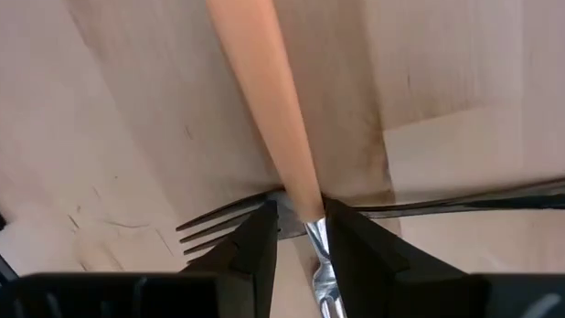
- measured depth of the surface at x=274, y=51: 8.6 cm
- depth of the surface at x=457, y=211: 10.9 cm
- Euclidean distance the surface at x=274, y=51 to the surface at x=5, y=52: 9.4 cm
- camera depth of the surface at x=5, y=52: 9.9 cm
